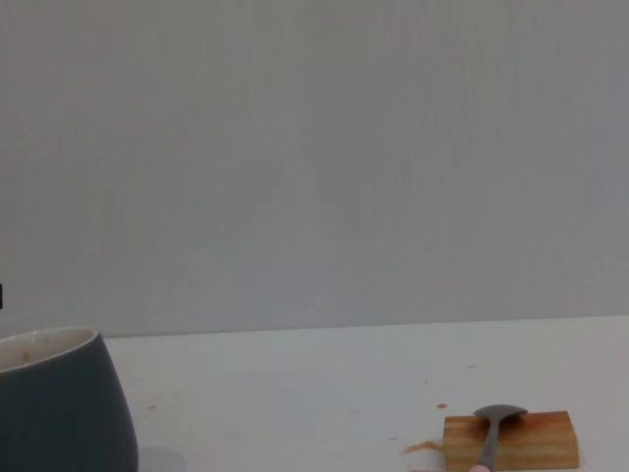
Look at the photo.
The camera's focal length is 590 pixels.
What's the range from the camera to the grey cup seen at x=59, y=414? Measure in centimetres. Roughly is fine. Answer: 27 centimeters
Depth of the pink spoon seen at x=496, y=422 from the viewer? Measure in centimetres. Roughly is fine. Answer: 30 centimeters
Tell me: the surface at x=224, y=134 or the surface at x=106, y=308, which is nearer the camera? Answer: The surface at x=224, y=134
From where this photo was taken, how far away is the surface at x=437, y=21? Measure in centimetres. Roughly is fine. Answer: 48 centimeters
